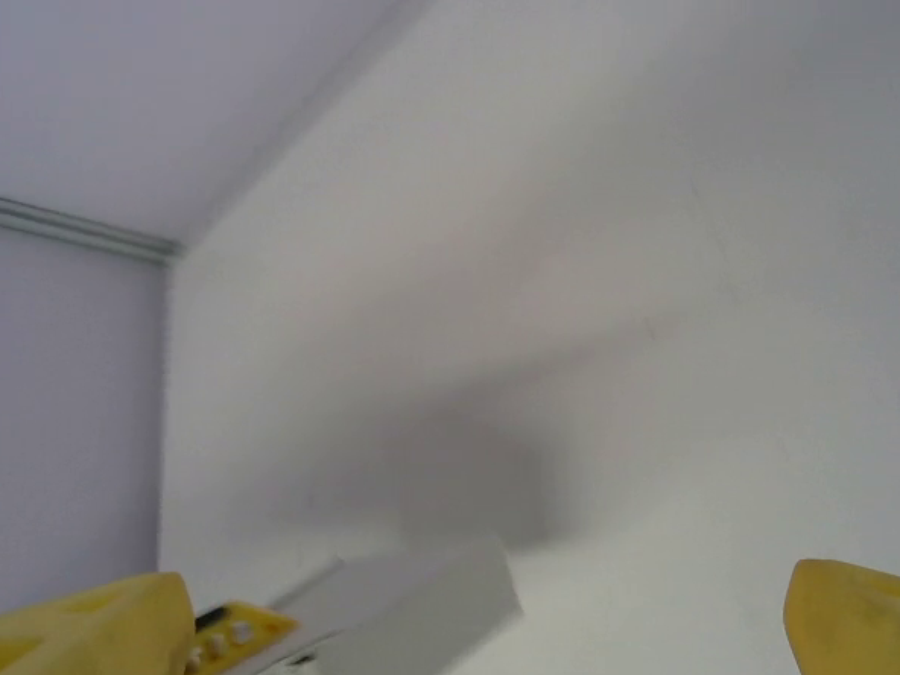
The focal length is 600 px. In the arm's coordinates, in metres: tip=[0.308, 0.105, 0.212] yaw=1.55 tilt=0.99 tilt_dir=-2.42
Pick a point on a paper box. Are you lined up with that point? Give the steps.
Paper box: at (418, 616)
Where the gripper would land if lowered vertically: (844, 530)
Offset right in the image ≈ -0.120 m
Offset up in the image ≈ -0.032 m
Image right, in the arm's axes = (cos(yaw), sin(yaw)) = (cos(1.55), sin(1.55)) = (0.021, 1.000)
Image up, in the arm's axes = (-sin(yaw), cos(yaw)) = (-1.000, 0.021)
Move = offset right × image right + offset up × image up = -0.120 × (0.021, 1.000) + (-0.032) × (-1.000, 0.021) = (0.029, -0.121) m
Goal = tip + move = (0.308, 0.105) + (0.029, -0.121) = (0.337, -0.016) m
Distance to move = √(0.029² + (-0.121)²) = 0.124 m
Lined up (within 0.02 m)? 0.124 ≥ 0.02, so no
